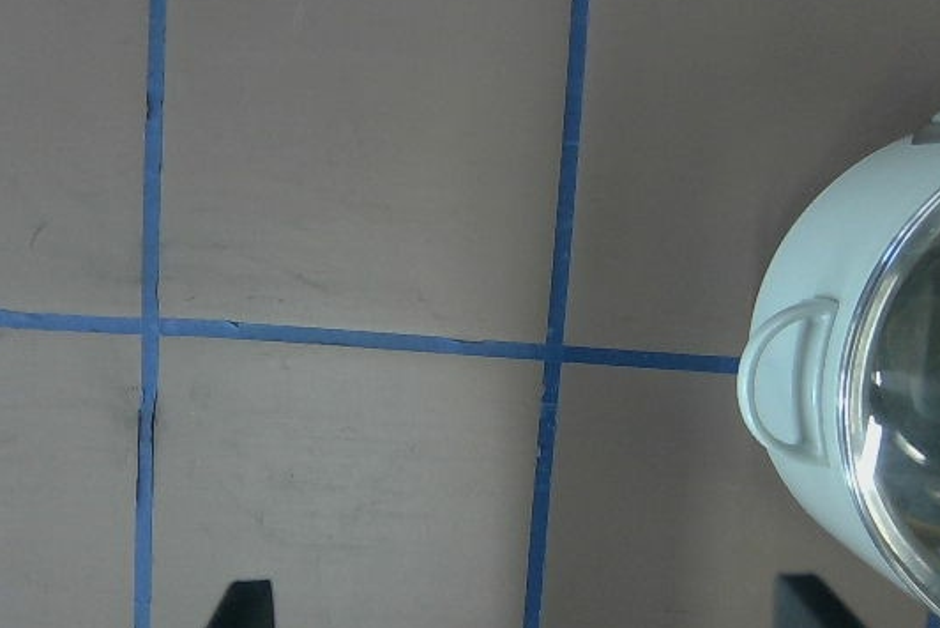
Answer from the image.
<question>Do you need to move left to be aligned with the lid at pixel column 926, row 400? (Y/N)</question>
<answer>N</answer>
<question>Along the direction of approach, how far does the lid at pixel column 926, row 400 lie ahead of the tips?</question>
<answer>In the pointing direction, the distance still to close between the jaws and the lid at pixel column 926, row 400 is 11.0 in.</answer>
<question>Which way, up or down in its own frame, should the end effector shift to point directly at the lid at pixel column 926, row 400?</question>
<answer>In the end effector's frame, pointing straight at the lid at pixel column 926, row 400 requires the gripper to move down.</answer>
